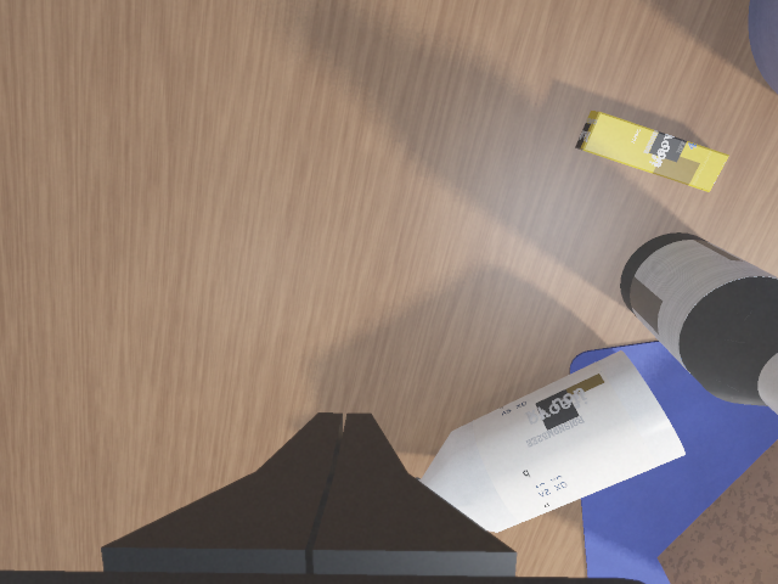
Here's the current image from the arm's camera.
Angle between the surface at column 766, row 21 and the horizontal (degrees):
75°
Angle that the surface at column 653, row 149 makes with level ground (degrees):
0°
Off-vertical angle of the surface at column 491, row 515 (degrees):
87°
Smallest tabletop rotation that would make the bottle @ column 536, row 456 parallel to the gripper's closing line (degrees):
33°
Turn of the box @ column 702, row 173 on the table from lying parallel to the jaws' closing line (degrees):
16°
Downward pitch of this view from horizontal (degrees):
69°
